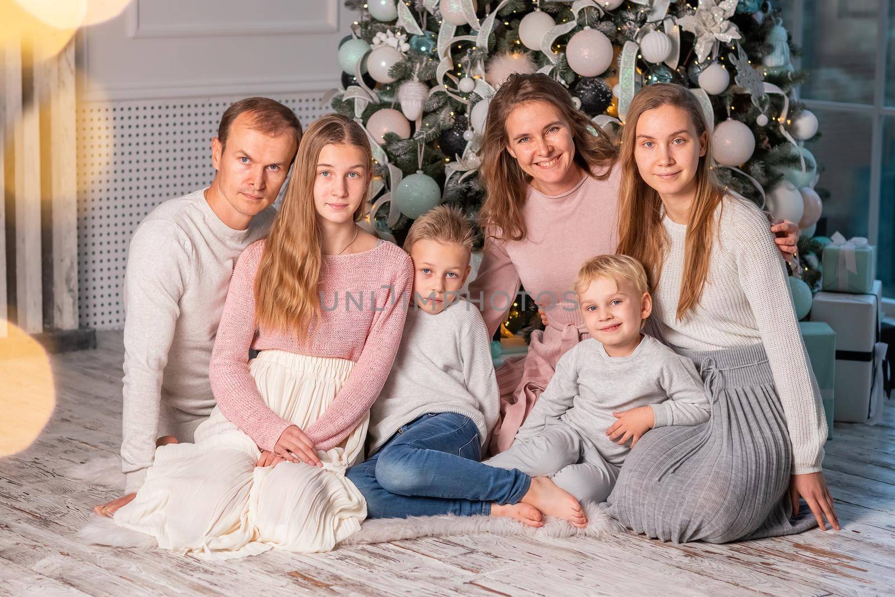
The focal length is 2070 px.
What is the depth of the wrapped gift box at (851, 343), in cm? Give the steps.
Edges: (845, 293), (857, 422)
Real span ≈ 29.0 cm
Span in pixels = √((857 - 845)² + (422 - 293)²) = 130 px
Depth = focal length × real span / span in pixels = 2070 × 29.0 / 130 = 461.8 cm
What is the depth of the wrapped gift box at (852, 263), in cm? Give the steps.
Edges: (837, 231), (836, 292)
Real span ≈ 13.9 cm
Span in pixels = √((837 - 836)² + (292 - 231)²) = 61 px
Depth = focal length × real span / span in pixels = 2070 × 13.9 / 61 = 471.7 cm
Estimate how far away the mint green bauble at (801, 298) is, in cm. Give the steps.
Edges: (793, 276), (802, 319)
Real span ≈ 9.7 cm
Span in pixels = √((802 - 793)² + (319 - 276)²) = 44 px
Depth = focal length × real span / span in pixels = 2070 × 9.7 / 44 = 456.3 cm
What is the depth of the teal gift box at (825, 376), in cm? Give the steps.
Edges: (800, 321), (831, 438)
Real span ≈ 25.9 cm
Span in pixels = √((831 - 800)² + (438 - 321)²) = 121 px
Depth = focal length × real span / span in pixels = 2070 × 25.9 / 121 = 443.1 cm
